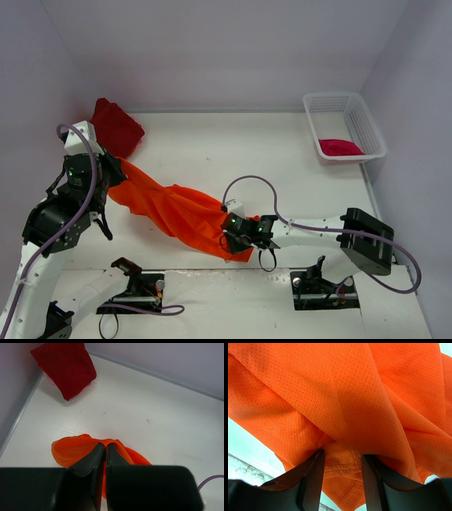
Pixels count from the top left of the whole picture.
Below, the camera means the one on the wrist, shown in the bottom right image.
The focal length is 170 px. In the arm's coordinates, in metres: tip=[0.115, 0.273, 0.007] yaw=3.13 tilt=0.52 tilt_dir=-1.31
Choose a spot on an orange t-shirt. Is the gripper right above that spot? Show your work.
Orange t-shirt: at (335, 385)
Where the gripper would land: (342, 453)
Error right in the picture ≈ 0.001 m
Error up in the picture ≈ 0.062 m
Picture right, in the arm's axes = (cos(yaw), sin(yaw)) = (cos(3.13), sin(3.13)) = (-1.000, 0.012)
Picture up, in the arm's axes = (-sin(yaw), cos(yaw)) = (-0.012, -1.000)
Move = error right × picture right + error up × picture up = 0.001 × (-1.000, 0.012) + 0.062 × (-0.012, -1.000) = (-0.002, -0.062) m
Target = tip + move = (0.115, 0.273) + (-0.002, -0.062) = (0.113, 0.211) m
Length of the move = √((-0.002)² + (-0.062)²) = 0.062 m
Lined up (within 0.02 m)? 0.062 ≥ 0.02, so no
